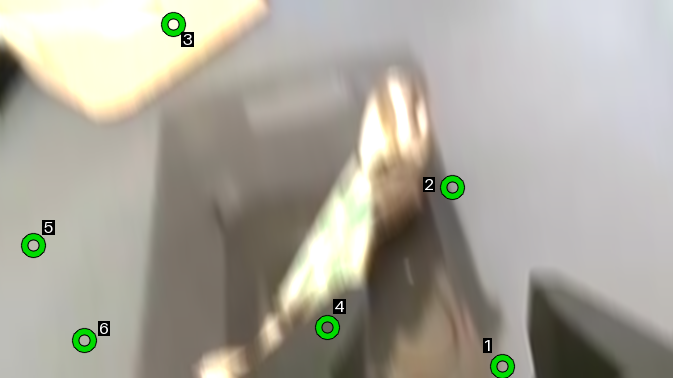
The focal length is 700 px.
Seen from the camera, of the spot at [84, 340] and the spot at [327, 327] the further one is the spot at [84, 340].
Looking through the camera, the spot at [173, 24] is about 51.3cm away.
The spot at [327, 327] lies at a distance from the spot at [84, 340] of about 33.4cm.
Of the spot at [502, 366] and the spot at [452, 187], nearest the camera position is the spot at [502, 366].
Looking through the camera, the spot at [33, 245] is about 44.4cm away.
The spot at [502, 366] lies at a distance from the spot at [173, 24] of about 34.1cm.
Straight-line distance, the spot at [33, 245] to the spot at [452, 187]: 26.1cm.
